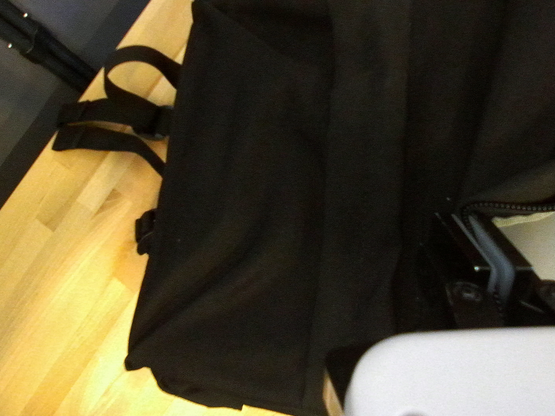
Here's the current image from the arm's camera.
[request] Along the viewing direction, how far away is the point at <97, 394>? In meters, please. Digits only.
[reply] 0.359
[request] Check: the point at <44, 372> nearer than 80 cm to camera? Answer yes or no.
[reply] yes
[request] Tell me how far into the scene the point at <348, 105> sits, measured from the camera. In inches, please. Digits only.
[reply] 8.8
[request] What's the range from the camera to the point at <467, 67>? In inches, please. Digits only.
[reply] 8.0
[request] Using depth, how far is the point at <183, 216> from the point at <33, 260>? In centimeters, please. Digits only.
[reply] 23.1
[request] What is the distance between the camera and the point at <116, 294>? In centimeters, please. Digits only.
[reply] 37.8
